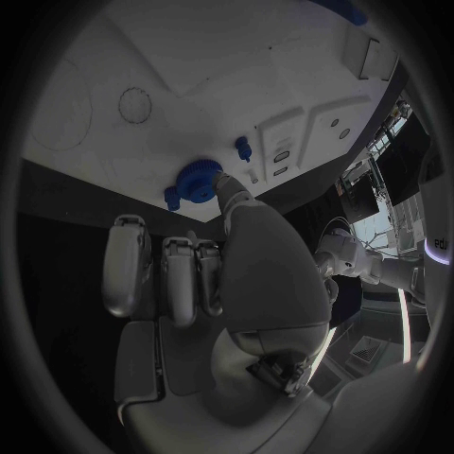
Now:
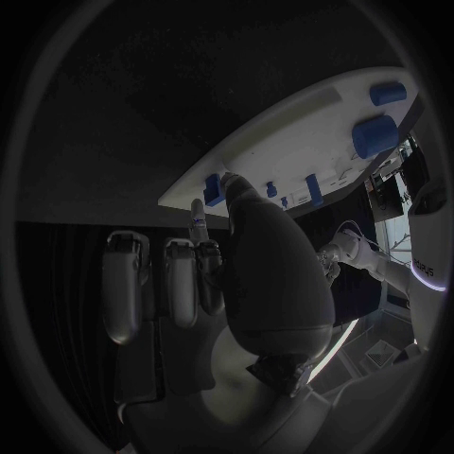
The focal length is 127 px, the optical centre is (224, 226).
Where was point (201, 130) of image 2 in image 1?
out of view
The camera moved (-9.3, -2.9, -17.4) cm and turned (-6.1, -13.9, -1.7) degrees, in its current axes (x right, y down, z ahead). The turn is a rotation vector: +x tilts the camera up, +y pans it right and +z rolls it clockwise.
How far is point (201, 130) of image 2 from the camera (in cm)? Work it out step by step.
Same point in image 1: out of view, so can't triangulate
Estimated depth ~ 9.2 cm
